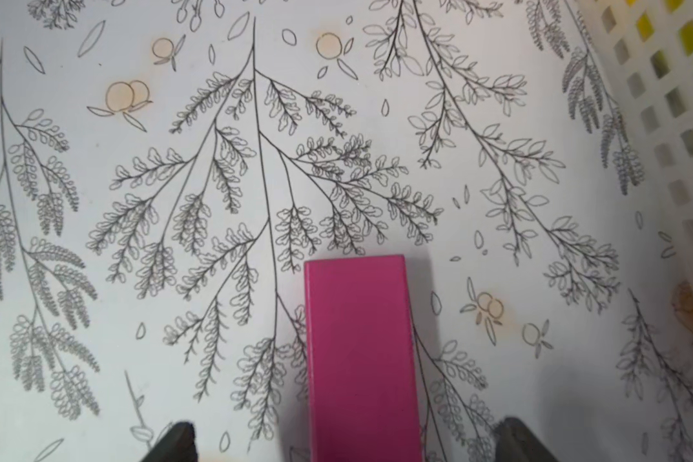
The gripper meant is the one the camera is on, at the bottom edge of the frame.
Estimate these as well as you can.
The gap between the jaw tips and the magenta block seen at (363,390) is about 23 millimetres.
